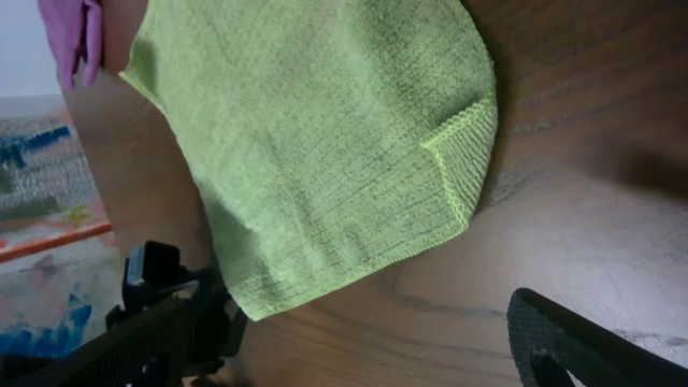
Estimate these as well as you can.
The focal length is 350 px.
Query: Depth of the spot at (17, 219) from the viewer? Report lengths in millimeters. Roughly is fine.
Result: ~942 millimeters
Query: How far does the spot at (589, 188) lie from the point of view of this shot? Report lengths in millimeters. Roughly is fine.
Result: ~115 millimeters
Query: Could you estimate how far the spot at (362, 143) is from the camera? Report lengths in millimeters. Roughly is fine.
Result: ~176 millimeters
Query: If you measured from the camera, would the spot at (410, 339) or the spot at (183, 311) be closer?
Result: the spot at (183, 311)
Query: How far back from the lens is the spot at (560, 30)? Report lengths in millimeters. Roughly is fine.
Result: ~109 millimeters
